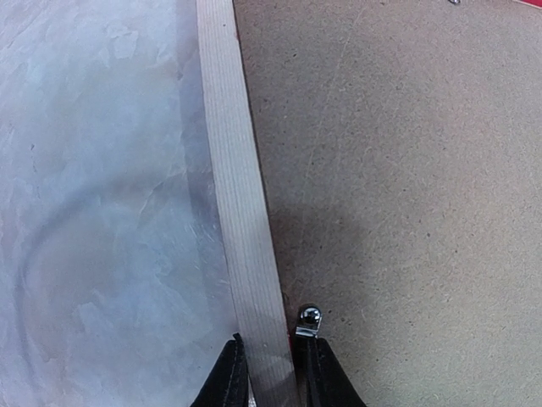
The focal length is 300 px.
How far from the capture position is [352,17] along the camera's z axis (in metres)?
0.119

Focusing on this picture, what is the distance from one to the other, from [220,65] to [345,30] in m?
0.062

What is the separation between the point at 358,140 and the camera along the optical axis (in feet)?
0.362

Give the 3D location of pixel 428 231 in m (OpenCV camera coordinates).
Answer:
(0.060, 0.010, 0.104)

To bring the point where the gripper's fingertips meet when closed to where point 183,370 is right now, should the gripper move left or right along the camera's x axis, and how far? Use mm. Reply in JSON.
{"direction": "left", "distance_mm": 38}

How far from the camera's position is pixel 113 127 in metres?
0.118

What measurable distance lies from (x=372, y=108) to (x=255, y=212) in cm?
6.4

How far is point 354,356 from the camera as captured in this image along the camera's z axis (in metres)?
0.101

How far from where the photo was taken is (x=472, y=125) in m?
0.107

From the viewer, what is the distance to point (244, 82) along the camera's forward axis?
0.327 ft

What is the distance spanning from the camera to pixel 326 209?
108 millimetres

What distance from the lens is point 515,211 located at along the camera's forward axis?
0.333 ft

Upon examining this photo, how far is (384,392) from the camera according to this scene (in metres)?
0.098

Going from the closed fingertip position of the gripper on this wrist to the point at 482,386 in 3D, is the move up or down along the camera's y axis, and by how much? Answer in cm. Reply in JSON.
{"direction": "down", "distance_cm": 3.2}

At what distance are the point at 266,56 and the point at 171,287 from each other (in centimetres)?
10.4

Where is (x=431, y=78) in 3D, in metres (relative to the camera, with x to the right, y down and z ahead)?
(0.070, -0.055, 0.111)

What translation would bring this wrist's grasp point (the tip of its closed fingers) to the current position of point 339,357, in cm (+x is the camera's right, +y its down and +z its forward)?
(2.4, 0.7, 0.7)

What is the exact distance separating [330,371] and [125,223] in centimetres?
9.5

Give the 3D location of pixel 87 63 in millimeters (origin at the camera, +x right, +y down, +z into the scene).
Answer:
(-95, -72, 122)

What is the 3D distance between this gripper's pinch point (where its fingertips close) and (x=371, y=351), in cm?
3.7

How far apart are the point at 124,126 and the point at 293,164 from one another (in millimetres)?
75
